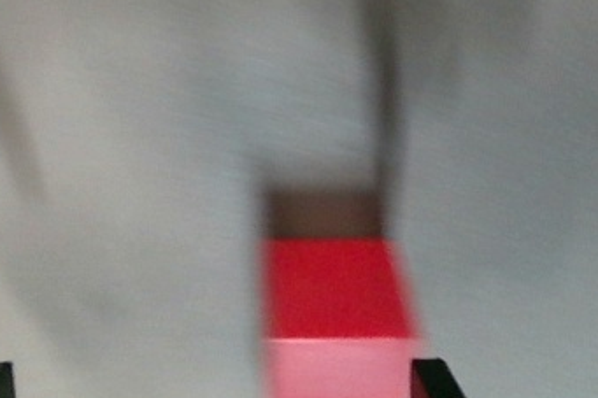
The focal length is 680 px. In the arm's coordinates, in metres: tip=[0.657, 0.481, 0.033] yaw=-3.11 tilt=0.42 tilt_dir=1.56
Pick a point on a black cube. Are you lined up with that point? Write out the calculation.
Black cube: pixel (325, 214)
Going straight down, the gripper lands at: (221, 269)
Gap right in the picture ≈ 0.030 m
Gap up in the picture ≈ 0.019 m
Picture right, in the arm's axes = (cos(yaw), sin(yaw)) = (cos(-3.11), sin(-3.11)) = (-1.000, -0.032)
Picture up, in the arm's axes = (-sin(yaw), cos(yaw)) = (0.032, -1.000)
Move = gap right × picture right + gap up × picture up = 0.030 × (-1.000, -0.032) + 0.019 × (0.032, -1.000) = (-0.029, -0.020) m
Target = tip + move = (0.657, 0.481) + (-0.029, -0.020) = (0.628, 0.461) m
Length of the move = √((-0.029)² + (-0.020)²) = 0.035 m
Lined up (within 0.02 m)? 0.035 ≥ 0.02, so no
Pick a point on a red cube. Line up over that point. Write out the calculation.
Red cube: pixel (337, 335)
Going straight down, the gripper lands at: (221, 269)
Gap right in the picture ≈ 0.029 m
Gap up in the picture ≈ 0.015 m, ignoring height (the point only appears below the landing spot because of the viewpoint)
Picture right, in the arm's axes = (cos(yaw), sin(yaw)) = (cos(-3.11), sin(-3.11)) = (-1.000, -0.032)
Picture up, in the arm's axes = (-sin(yaw), cos(yaw)) = (0.032, -1.000)
Move = gap right × picture right + gap up × picture up = 0.029 × (-1.000, -0.032) + 0.015 × (0.032, -1.000) = (-0.029, -0.016) m
Target = tip + move = (0.657, 0.481) + (-0.029, -0.016) = (0.628, 0.465) m
Length of the move = √((-0.029)² + (-0.016)²) = 0.033 m
Lined up to begin with (within 0.02 m)? 0.033 ≥ 0.02, so no
